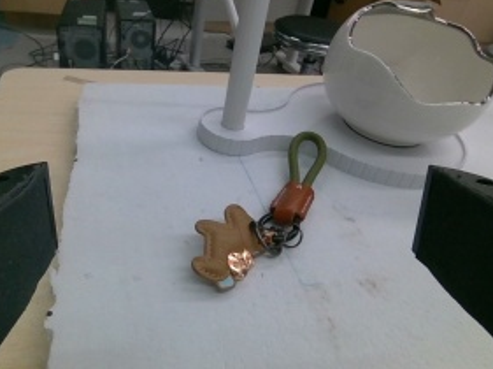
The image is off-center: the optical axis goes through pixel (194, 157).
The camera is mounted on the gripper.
Find the brown leather charm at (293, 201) in the camera frame (x right, y down, z forward) and report its coordinates in cm.
(6.7, 3.0, 25.8)
Hey, could you tell me where the keychain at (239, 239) sits relative to the gripper camera? Give me x, y, z in cm, with the axes defined as x right, y down, z forward.
(2.6, 4.9, 22.4)
